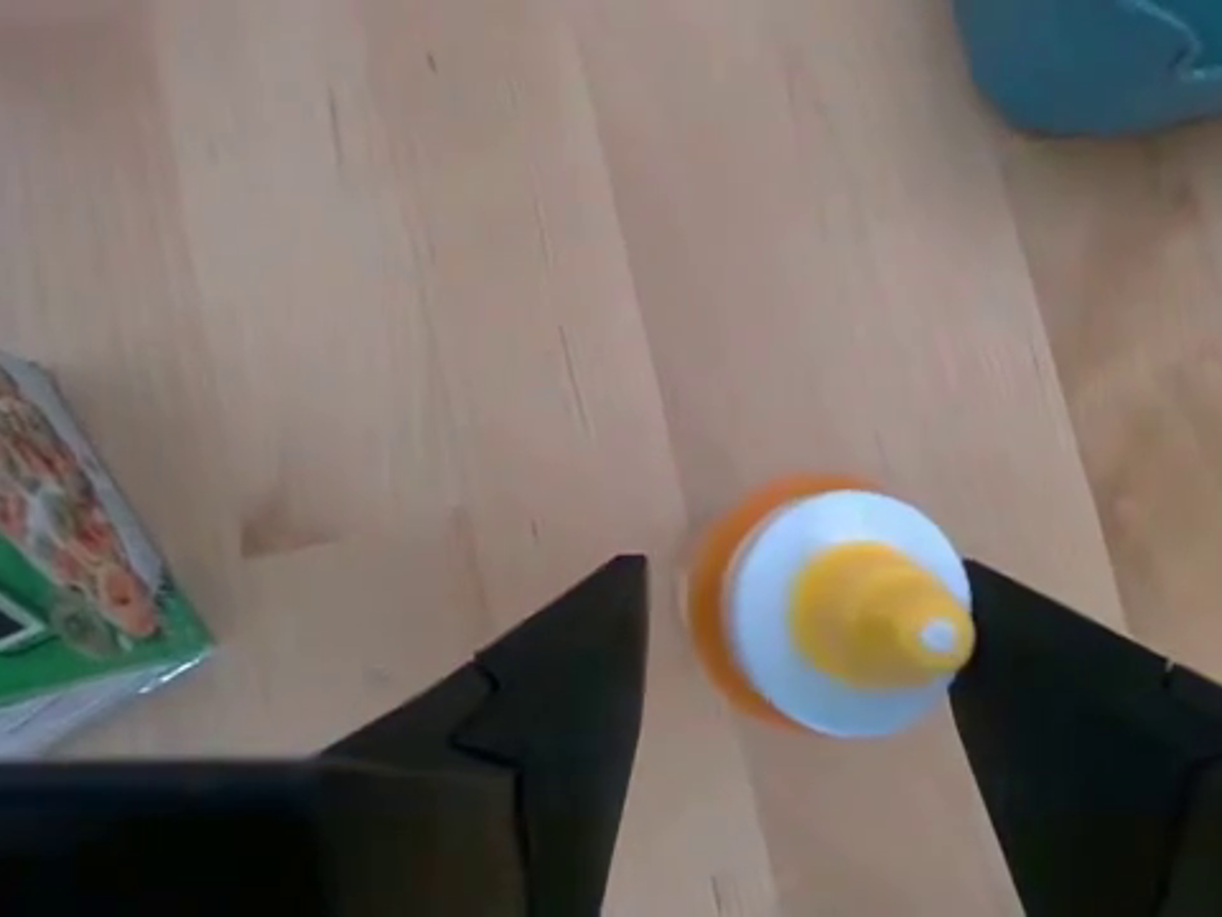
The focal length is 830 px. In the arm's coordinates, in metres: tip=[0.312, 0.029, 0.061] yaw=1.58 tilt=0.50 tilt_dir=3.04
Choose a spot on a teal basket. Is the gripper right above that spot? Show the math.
Teal basket: at (1098, 67)
Where the gripper would land: (804, 595)
Offset right in the picture: about 0.065 m
Offset up in the picture: about 0.101 m
Picture right, in the arm's axes = (cos(yaw), sin(yaw)) = (cos(1.58), sin(1.58)) = (-0.009, 1.000)
Picture up, in the arm's axes = (-sin(yaw), cos(yaw)) = (-1.000, -0.009)
Move = offset right * picture right + offset up * picture up = 0.065 * (-0.009, 1.000) + 0.101 * (-1.000, -0.009) = (-0.102, 0.064) m
New position = tip + move = (0.312, 0.029) + (-0.102, 0.064) = (0.210, 0.093) m
Distance to move = sqrt((-0.102)^2 + 0.064^2) = 0.120 m
Lined up (within 0.02 m)? 0.120 >= 0.02, so no
